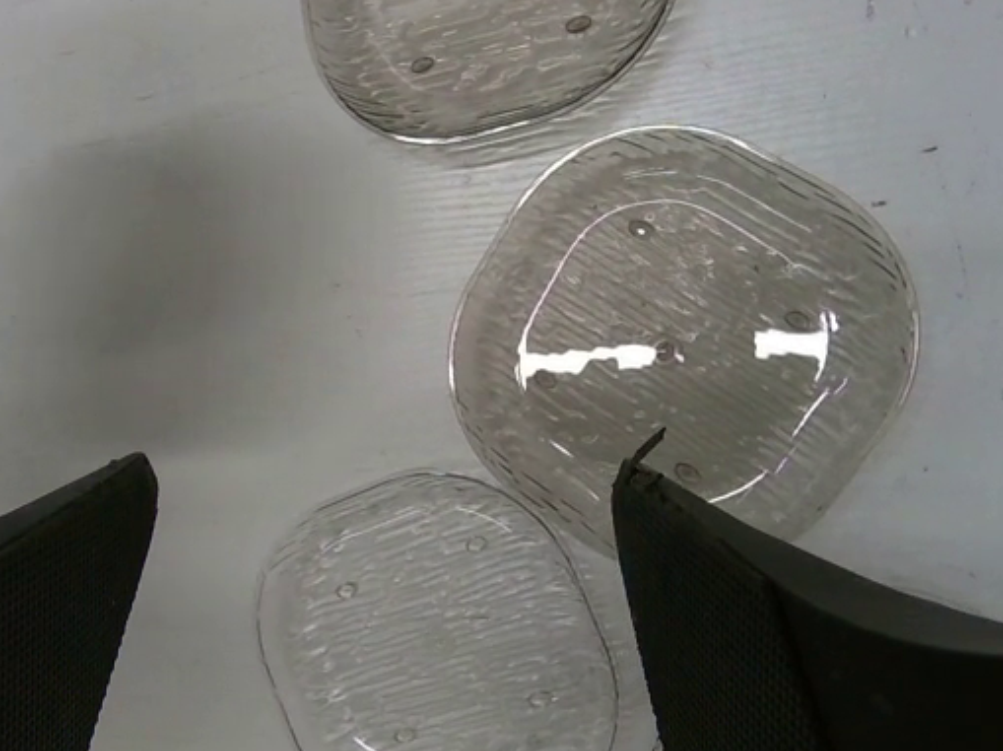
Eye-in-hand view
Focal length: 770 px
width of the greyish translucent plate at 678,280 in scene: 0.15 m
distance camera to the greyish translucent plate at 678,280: 0.28 m
